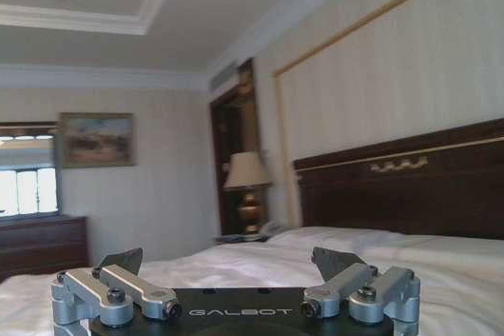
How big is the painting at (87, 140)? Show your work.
Actual size ≈ 76.8 cm
Edge pixels: (61, 140), (133, 140)
Size in the image = 133 − 61 = 72 px
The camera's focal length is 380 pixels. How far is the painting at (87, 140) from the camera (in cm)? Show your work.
Distance = focal length × actual size / size in the image = 380 × 76.8 / 72 = 405.3 cm
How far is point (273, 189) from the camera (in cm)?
339.9
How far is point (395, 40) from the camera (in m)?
2.127
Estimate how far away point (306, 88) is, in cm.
288.4
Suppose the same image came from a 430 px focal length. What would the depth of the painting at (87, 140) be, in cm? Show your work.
Distance = focal length × actual size / size in the image = 430 × 76.8 / 72 = 458.7 cm
